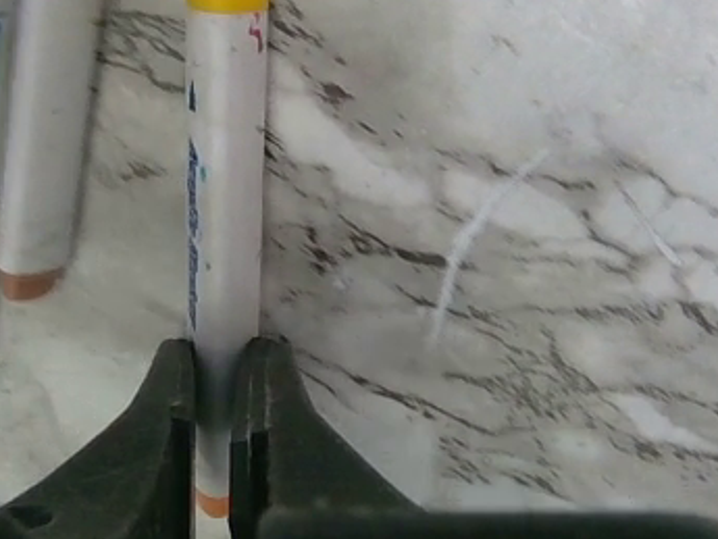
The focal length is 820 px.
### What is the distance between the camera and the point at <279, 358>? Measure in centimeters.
Around 13.0 centimeters.

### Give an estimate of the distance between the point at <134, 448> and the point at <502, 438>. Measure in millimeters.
About 83 millimeters apart.

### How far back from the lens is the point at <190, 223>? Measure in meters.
Roughly 0.134 meters from the viewpoint.

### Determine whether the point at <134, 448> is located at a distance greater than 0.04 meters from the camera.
Yep.

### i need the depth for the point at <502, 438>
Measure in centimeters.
About 15.6 centimeters from the camera.

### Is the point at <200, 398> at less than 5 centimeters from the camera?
Nope.

